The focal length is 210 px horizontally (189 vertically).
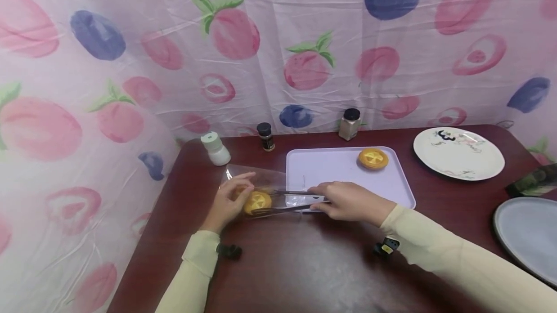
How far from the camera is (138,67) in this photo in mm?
539

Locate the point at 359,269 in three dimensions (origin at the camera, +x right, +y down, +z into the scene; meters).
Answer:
(0.164, 0.255, 0.437)

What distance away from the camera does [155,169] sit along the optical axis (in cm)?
60.3

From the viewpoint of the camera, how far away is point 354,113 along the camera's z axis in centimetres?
60.3

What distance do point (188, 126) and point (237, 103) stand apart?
0.21 metres

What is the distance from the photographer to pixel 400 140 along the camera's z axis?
64.4 centimetres

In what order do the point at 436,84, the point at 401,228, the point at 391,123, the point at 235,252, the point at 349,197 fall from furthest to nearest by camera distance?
the point at 391,123 → the point at 436,84 → the point at 235,252 → the point at 349,197 → the point at 401,228

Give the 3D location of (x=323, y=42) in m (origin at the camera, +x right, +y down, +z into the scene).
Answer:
(0.096, -0.268, 0.458)

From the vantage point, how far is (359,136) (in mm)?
683

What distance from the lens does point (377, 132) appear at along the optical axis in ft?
2.23

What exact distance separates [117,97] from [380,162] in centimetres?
64.7

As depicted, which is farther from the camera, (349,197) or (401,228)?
(349,197)

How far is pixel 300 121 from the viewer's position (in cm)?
66.0

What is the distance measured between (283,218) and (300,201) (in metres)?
0.06

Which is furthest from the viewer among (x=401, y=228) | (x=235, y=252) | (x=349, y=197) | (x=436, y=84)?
(x=436, y=84)

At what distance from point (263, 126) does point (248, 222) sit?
281mm

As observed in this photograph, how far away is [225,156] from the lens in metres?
0.63

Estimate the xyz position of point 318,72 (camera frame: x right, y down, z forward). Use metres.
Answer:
(0.096, -0.224, 0.517)

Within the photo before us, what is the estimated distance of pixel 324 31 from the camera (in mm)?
437

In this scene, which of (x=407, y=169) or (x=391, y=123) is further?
(x=391, y=123)

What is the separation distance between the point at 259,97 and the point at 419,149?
0.46m

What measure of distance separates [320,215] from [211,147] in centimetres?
34.9

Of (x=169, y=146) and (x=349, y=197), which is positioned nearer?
(x=349, y=197)
